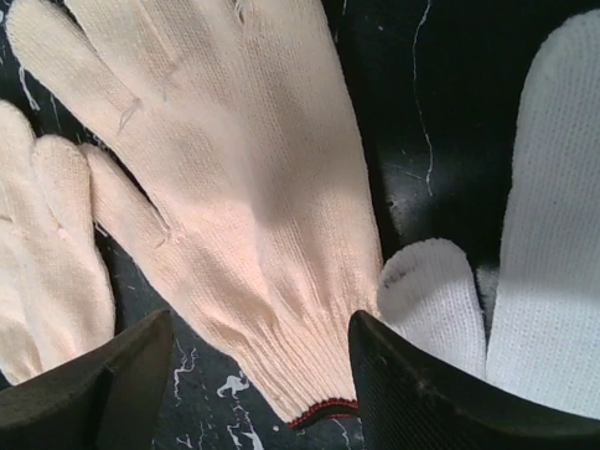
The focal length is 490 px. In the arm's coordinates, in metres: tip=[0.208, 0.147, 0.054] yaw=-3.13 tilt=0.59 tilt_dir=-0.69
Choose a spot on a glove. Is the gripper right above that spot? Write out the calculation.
Glove: at (197, 65)
Going straight down, the gripper lands at: (294, 281)
Gap right in the image ~ -0.038 m
Gap up in the image ~ 0.067 m
Image right, in the arm's axes = (cos(yaw), sin(yaw)) = (cos(-3.13), sin(-3.13)) = (-1.000, -0.012)
Image up, in the arm's axes = (-sin(yaw), cos(yaw)) = (0.012, -1.000)
Move = gap right * image right + gap up * image up = -0.038 * (-1.000, -0.012) + 0.067 * (0.012, -1.000) = (0.039, -0.067) m
Goal = tip + move = (0.208, 0.147) + (0.039, -0.067) = (0.247, 0.080) m
Distance to move = sqrt(0.039**2 + (-0.067)**2) = 0.078 m
Lined up (within 0.02 m)? 0.078 >= 0.02, so no
